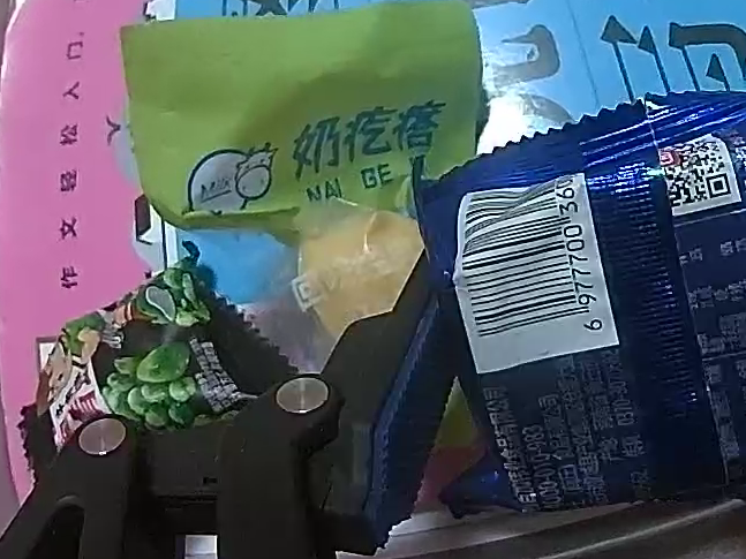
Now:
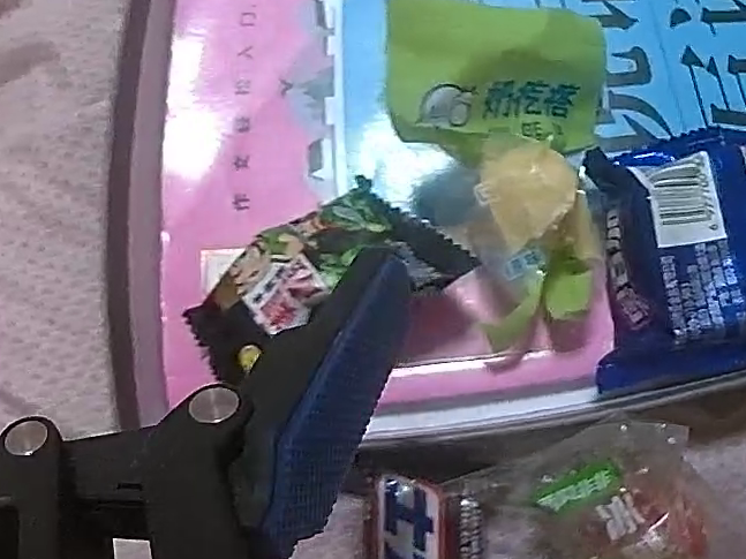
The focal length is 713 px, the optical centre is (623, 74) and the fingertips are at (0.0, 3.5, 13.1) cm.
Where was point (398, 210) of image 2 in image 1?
[215, 293]
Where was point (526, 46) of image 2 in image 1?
[344, 67]
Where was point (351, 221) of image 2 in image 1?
[159, 311]
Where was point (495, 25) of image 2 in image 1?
[293, 48]
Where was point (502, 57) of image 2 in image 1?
[306, 90]
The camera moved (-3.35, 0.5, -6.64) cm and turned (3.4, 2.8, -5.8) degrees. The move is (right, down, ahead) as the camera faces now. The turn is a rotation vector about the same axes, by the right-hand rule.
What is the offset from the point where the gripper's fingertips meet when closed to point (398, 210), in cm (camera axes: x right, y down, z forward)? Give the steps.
Same point in image 1: (215, 293)
Lens distortion: too large to triangulate
Estimated depth ≈ 17.8 cm
Right of the camera ≈ -5.9 cm
Down from the camera ≈ 3.6 cm
From the fingertips = (right, down, depth) − fingertips = (-5.9, 3.6, 17.8) − (0.0, 3.5, 13.1) = (-5.9, 0.1, 4.7) cm
Would closing now pinch that exact spot? no
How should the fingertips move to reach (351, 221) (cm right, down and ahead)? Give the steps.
Same point in image 1: (159, 311)
Lens distortion: too large to triangulate
Estimated depth ≈ 17.3 cm
Right of the camera ≈ -7.1 cm
Down from the camera ≈ 3.8 cm
From the fingertips = (right, down, depth) − fingertips = (-7.1, 3.8, 17.3) − (0.0, 3.5, 13.1) = (-7.1, 0.3, 4.2) cm
Would closing now pinch that exact spot? no
